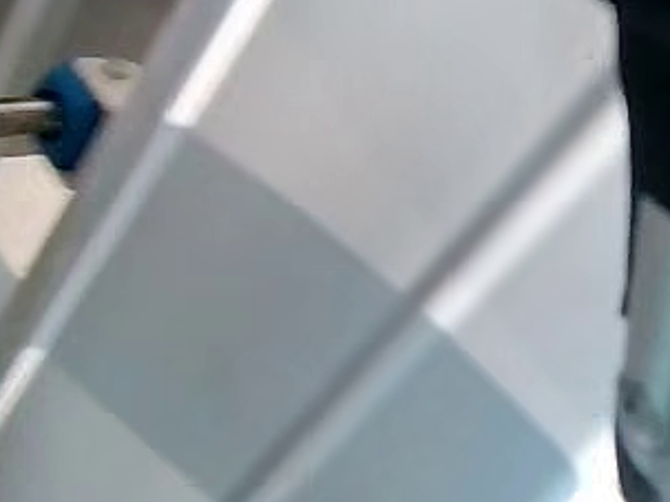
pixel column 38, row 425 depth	36.4 cm
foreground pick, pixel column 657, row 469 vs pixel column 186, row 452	pixel column 657, row 469
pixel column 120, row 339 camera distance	32.4 cm
